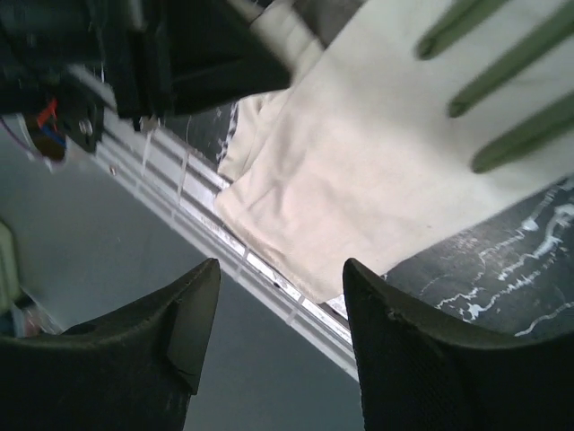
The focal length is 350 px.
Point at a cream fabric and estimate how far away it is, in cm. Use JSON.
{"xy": [360, 174], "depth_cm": 23.0}
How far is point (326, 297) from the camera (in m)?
0.286
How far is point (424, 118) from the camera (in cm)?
19.8
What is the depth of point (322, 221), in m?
0.252
